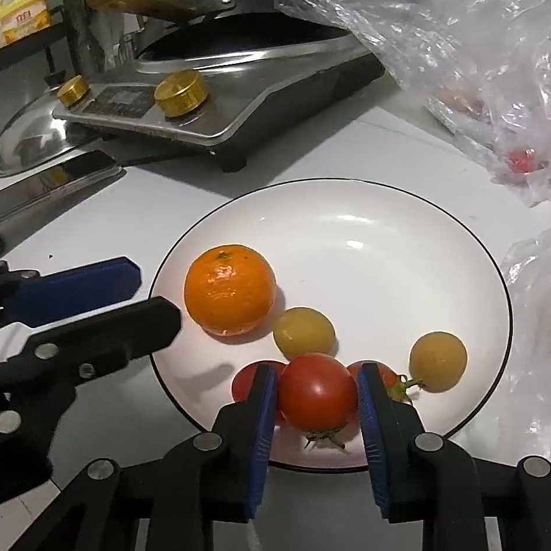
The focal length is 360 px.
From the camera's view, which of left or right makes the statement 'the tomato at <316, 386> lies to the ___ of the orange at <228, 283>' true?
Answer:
right
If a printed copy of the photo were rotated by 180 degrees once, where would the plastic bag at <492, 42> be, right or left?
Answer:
left
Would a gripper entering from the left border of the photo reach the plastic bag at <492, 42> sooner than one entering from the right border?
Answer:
no
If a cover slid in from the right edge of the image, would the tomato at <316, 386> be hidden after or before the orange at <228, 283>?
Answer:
before
